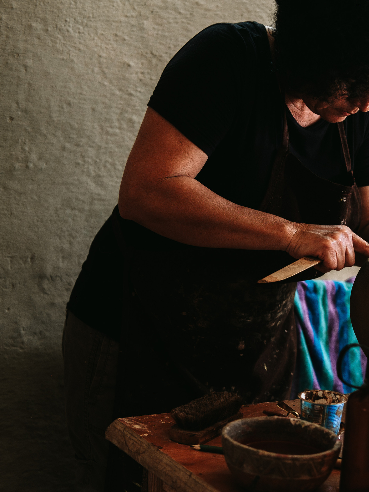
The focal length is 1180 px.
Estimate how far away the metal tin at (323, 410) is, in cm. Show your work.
Edge pixels: (299, 397), (348, 397)
Real size across the line of sight ≈ 6.2 cm
Apparent size = 348 - 299 = 49 px
Depth = focal length · real size / apparent size = 1180 · 6.2 / 49 = 149.3 cm
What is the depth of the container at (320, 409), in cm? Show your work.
Edge pixels: (299, 397), (348, 397)
Real size across the line of sight ≈ 6.1 cm
Apparent size = 348 - 299 = 49 px
Depth = focal length · real size / apparent size = 1180 · 6.1 / 49 = 146.9 cm
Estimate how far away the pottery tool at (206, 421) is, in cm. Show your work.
Edge pixels: (169, 434), (242, 402)
Real size across the line of sight ≈ 10.1 cm
Apparent size = √((242 - 169)² + (434 - 402)²) = 80 px
Depth = focal length · real size / apparent size = 1180 · 10.1 / 80 = 149.0 cm
